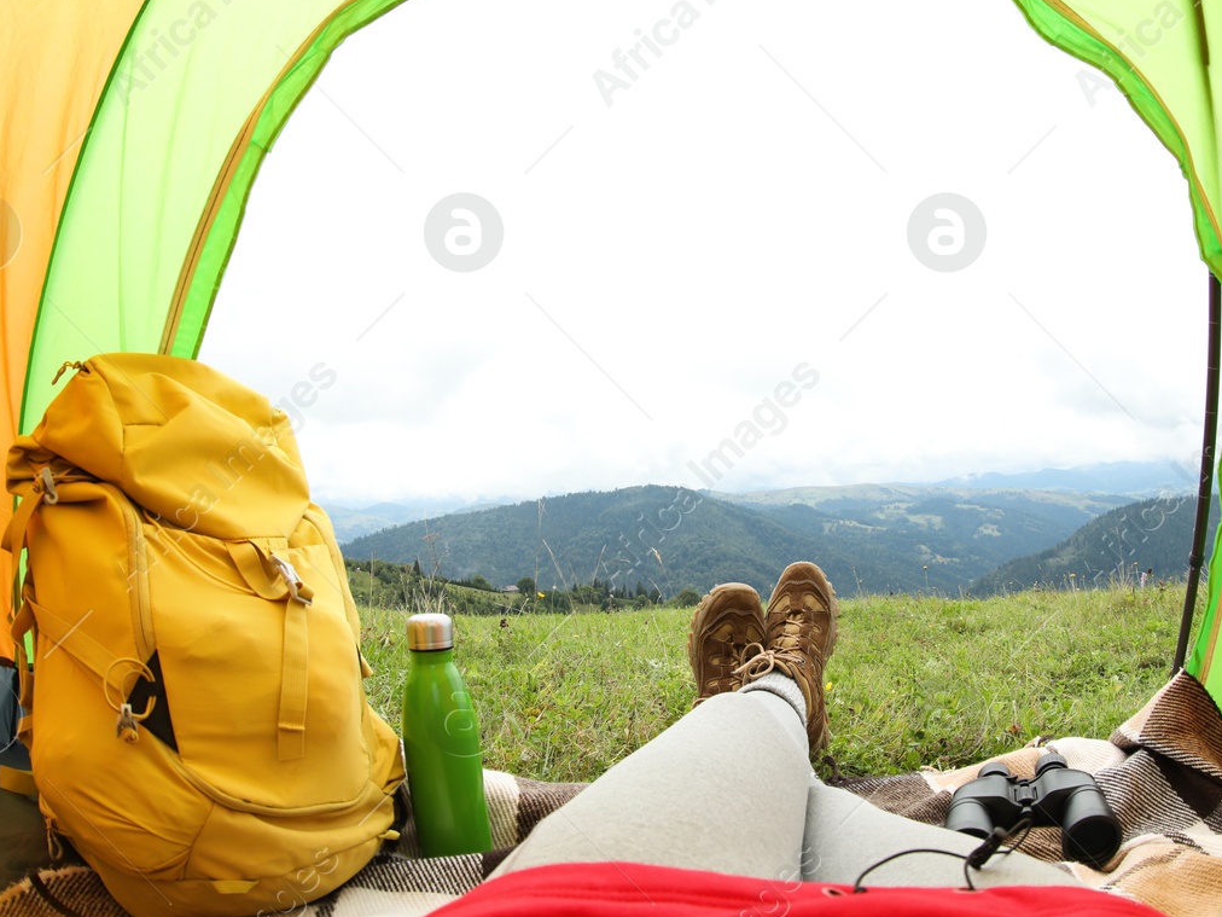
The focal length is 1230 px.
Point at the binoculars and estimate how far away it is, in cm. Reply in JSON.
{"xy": [1034, 807], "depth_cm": 128.2}
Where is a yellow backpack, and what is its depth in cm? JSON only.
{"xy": [191, 649], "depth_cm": 105.6}
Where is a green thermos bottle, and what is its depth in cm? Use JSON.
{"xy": [442, 746], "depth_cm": 122.4}
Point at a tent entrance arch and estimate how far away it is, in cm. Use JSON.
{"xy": [1182, 123], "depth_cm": 148.5}
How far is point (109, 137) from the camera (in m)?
1.432
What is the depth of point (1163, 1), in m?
1.453
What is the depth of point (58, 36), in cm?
134.1
